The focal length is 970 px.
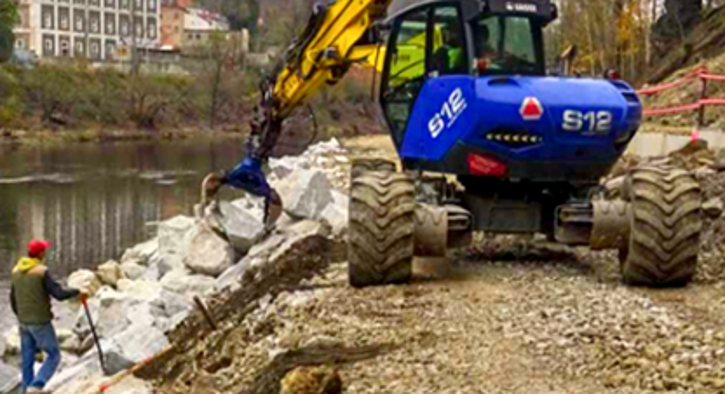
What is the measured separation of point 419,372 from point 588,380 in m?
0.96

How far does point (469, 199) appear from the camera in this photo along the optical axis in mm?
8843

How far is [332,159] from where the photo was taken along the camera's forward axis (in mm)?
25256

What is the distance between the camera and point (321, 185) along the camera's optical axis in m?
11.9

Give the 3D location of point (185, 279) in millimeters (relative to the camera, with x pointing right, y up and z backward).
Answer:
(-2222, -1041, -12100)

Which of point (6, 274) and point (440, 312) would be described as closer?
point (440, 312)

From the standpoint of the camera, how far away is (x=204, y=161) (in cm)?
4452

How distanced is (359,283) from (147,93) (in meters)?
61.8

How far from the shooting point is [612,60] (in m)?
38.0

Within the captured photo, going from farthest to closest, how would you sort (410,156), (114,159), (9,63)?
1. (9,63)
2. (114,159)
3. (410,156)

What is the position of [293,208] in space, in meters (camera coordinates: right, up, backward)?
(-0.84, -0.14, -11.83)

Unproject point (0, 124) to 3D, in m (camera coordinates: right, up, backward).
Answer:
(-21.75, 4.35, -57.19)

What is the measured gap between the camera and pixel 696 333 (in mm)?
6285

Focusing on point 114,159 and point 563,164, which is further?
point 114,159

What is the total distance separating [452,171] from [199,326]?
2.82 metres

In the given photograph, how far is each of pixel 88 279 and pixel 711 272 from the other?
11191 mm

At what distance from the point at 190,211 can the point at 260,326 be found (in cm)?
1893

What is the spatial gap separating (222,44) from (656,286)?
223 feet

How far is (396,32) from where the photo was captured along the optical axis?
9.42 metres

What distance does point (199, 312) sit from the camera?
9.32 m

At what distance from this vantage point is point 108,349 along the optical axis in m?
8.89

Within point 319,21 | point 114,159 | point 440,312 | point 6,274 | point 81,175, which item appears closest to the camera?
point 440,312

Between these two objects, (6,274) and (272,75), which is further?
(6,274)
